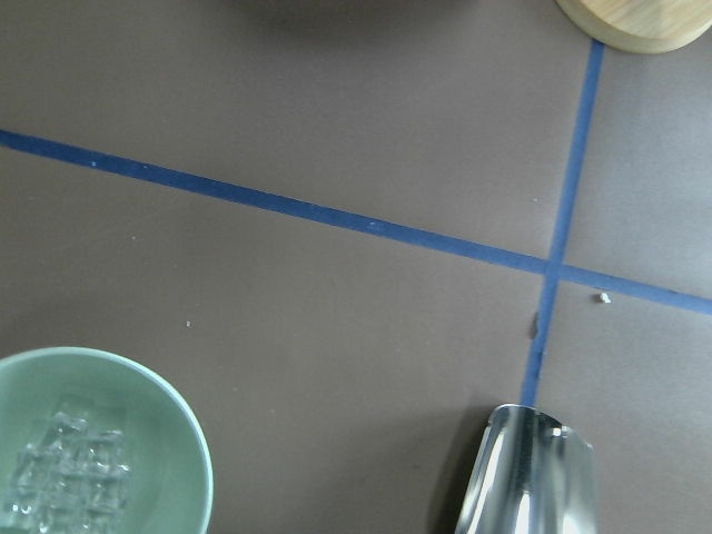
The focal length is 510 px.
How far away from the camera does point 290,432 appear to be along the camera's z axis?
0.999ft

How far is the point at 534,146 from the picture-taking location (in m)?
0.336

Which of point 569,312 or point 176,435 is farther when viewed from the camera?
point 569,312

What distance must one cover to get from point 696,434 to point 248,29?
392 mm

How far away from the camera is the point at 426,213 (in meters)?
0.323

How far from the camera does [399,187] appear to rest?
0.321 metres

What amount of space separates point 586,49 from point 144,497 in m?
0.391

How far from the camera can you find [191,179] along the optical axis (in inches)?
11.91

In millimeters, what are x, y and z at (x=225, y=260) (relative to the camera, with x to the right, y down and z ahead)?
(-78, -3, 303)

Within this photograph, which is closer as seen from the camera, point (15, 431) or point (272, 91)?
point (15, 431)

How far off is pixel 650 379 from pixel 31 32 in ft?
1.435

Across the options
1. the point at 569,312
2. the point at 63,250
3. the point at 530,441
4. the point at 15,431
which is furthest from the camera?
the point at 569,312

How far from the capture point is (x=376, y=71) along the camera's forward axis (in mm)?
322

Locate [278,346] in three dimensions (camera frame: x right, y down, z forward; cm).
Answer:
(-4.7, 4.8, 30.6)

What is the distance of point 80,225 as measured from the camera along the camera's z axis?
0.959 feet

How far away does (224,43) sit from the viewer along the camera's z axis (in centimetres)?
30.9

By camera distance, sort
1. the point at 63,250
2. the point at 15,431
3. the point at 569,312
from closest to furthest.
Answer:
the point at 15,431
the point at 63,250
the point at 569,312

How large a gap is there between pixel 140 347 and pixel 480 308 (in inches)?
8.06

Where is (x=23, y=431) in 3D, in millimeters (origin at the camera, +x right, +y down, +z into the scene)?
(-174, 87, 268)

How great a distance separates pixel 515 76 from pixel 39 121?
29.1 cm

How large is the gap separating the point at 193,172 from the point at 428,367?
184 millimetres

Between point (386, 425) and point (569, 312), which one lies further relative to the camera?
point (569, 312)

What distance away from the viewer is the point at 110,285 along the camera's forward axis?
29.3cm
